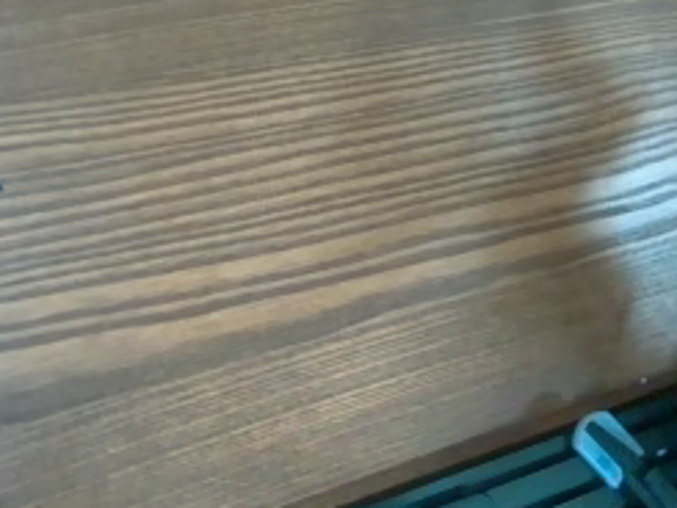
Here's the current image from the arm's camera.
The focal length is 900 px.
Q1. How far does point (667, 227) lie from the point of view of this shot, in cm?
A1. Around 52.0 centimeters.

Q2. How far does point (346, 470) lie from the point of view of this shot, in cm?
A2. About 46.2 centimeters from the camera.

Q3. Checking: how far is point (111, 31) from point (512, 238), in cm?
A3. Close to 24.0 centimeters.

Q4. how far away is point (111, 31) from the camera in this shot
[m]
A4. It's 0.462 meters away.

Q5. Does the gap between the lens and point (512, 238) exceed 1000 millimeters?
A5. no

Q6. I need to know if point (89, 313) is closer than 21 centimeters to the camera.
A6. no

